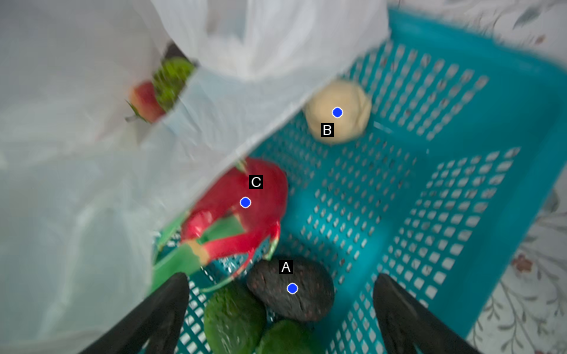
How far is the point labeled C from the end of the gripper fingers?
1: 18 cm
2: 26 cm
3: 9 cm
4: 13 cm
3
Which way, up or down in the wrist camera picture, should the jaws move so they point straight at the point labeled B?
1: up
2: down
1
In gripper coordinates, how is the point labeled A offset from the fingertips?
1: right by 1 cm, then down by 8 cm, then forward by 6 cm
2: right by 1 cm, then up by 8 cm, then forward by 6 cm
1
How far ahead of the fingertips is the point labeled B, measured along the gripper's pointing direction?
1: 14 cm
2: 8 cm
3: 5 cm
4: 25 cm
1
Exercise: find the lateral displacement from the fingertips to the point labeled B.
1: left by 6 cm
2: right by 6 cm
2
